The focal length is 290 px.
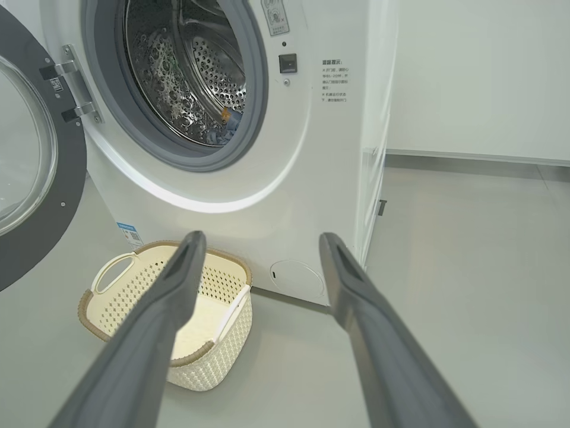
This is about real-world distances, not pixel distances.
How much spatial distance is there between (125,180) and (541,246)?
899 mm

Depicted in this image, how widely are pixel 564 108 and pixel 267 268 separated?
845 mm

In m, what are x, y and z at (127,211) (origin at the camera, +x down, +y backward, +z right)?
(-0.005, -0.604, -0.345)

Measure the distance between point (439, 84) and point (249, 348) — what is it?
2.647 feet

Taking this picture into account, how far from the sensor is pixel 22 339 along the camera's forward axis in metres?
0.56

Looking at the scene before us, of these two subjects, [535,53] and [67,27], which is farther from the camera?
[535,53]

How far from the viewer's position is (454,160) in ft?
3.38

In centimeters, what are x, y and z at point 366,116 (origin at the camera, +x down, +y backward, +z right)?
(-11.5, -35.6, 9.4)

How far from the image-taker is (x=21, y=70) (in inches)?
14.35

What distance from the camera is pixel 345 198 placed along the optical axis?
0.41m

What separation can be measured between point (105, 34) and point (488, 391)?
31.27 inches

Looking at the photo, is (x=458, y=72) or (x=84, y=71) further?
(x=458, y=72)

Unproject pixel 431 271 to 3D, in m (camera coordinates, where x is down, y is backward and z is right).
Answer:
(0.123, -0.660, 0.308)

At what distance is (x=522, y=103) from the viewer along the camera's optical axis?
2.607 ft

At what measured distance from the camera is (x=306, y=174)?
40.8 centimetres

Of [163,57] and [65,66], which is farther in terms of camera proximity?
[163,57]

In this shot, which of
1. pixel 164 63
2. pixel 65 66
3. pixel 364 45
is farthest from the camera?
pixel 164 63

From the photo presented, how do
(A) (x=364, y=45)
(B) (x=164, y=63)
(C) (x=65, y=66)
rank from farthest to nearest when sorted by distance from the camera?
(B) (x=164, y=63), (C) (x=65, y=66), (A) (x=364, y=45)

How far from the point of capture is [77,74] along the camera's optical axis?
43.3 cm

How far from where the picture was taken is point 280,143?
0.41m

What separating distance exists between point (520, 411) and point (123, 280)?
2.212 feet

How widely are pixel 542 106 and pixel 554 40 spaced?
156mm

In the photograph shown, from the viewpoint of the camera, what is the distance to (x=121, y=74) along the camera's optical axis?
46.6 centimetres
